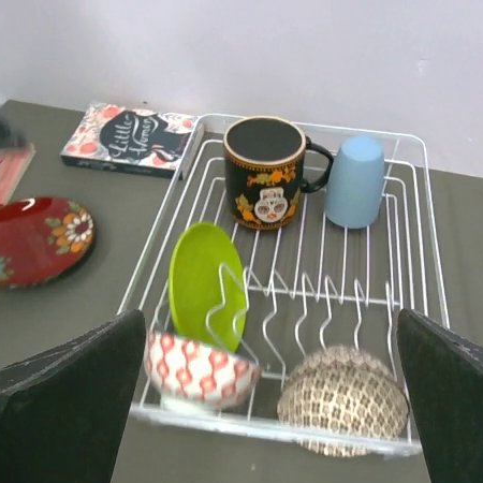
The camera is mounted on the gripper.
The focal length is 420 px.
Input: A pointer held at the pale blue cup should indicate the black mug. Which way in the image does it aim horizontally, right or left?
(A) left
(B) right
Output: A
Input: To slide the pale blue cup to the horizontal centre of the photo, which way should it move, right or left?
(A) left
(B) right
Output: A
Input: Would you be wrong to say the beige patterned bowl seen at <344, 404> is in neither the centre nor the left of the picture?
(A) yes
(B) no
Output: B
